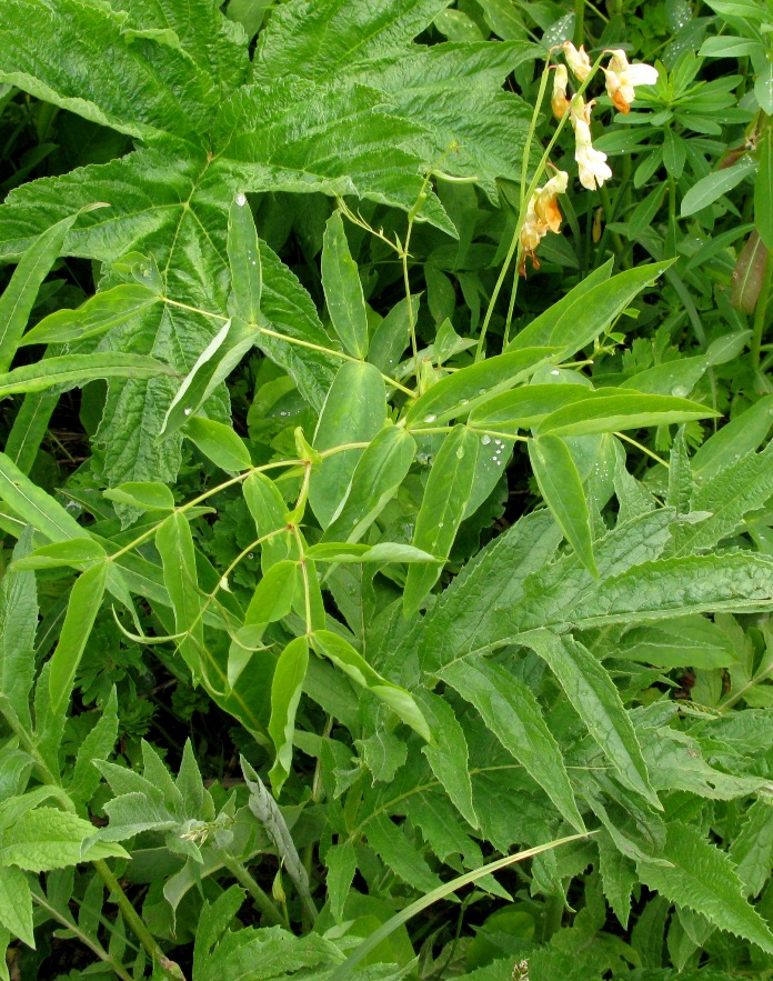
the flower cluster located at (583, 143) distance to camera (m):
0.48
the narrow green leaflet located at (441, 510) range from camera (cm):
42
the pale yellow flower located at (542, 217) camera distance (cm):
50
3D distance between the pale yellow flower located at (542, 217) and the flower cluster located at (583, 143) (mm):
30
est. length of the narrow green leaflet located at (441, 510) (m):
0.06
